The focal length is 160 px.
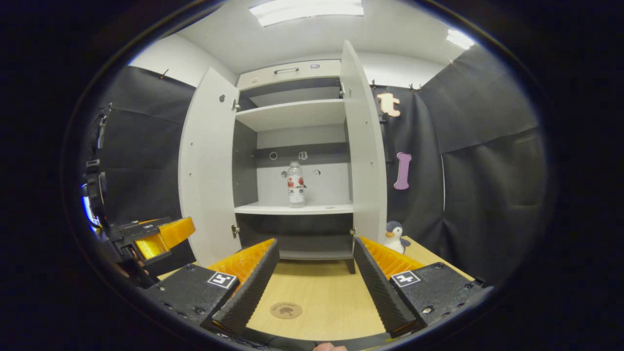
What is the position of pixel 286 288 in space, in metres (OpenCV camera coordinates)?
(-0.105, 0.515, 0.490)

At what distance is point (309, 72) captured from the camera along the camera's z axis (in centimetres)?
53.6

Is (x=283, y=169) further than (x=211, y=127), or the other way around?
(x=283, y=169)

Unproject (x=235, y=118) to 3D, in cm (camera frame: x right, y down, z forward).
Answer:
(-33.4, -29.7, 57.3)

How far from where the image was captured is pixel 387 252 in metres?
0.103

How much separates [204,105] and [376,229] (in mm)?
631

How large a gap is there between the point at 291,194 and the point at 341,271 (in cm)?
48.1

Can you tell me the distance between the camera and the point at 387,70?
3.370ft

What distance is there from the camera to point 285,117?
662 millimetres

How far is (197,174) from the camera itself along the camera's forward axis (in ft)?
1.276

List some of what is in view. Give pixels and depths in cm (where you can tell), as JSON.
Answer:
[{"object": "round brown coaster", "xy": [285, 310]}, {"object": "grey-white cabinet", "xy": [292, 114], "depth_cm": 63.9}, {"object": "table", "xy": [321, 293], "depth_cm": 45.6}, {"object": "clear bottle", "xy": [295, 184]}, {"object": "small penguin toy", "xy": [395, 234], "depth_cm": 59.8}]

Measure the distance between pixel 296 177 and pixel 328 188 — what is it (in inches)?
9.43

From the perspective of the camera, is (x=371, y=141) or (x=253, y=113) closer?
(x=371, y=141)

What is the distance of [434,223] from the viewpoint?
3.113 feet

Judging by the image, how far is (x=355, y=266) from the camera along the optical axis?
0.587 meters

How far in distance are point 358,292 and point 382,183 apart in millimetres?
524

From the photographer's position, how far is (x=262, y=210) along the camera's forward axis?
0.602 meters
